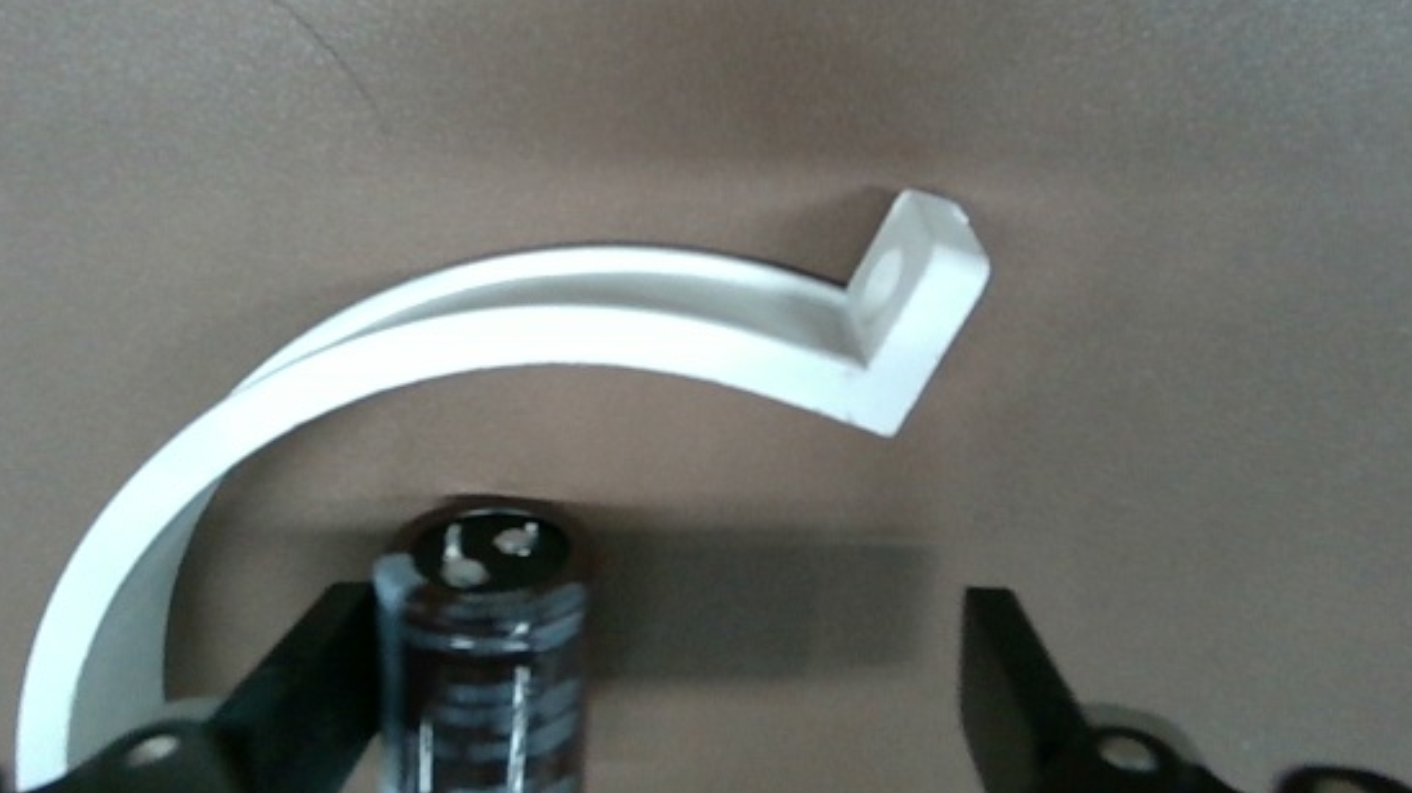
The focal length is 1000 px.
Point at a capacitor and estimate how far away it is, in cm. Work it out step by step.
Location: (483, 583)
Edges: (385, 684), (583, 684)
Size in pixels = 583 - 385 = 198 px
Real size ≈ 2.6 cm
Distance from the camera = focal length × real size / size in pixels = 1000 × 2.6 / 198 = 13.1 cm
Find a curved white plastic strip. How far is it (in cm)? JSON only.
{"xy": [792, 338], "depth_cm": 12.3}
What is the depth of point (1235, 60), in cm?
13.6
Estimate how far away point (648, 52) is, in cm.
13.4
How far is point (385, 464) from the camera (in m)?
0.149
